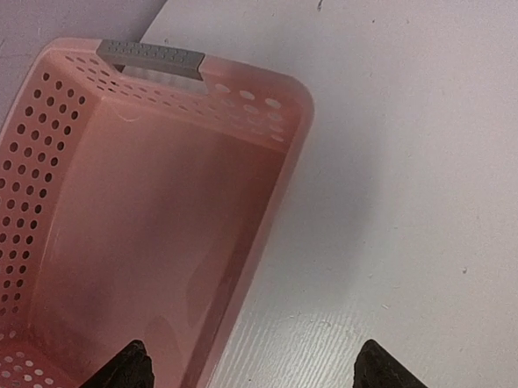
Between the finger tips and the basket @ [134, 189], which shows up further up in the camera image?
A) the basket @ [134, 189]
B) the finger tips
A) the basket @ [134, 189]
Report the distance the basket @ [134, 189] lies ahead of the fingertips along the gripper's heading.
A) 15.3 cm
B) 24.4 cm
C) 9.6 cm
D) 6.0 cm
A) 15.3 cm
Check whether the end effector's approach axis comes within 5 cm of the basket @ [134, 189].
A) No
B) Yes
A) No
